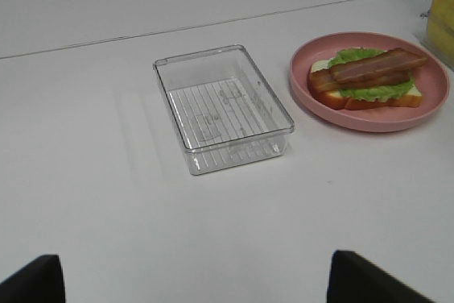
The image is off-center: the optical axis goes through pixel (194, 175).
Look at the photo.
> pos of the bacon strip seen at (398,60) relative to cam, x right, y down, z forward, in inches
(10.8, -6.2, 21.4)
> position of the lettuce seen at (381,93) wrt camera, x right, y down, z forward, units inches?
(9.7, -4.3, 20.7)
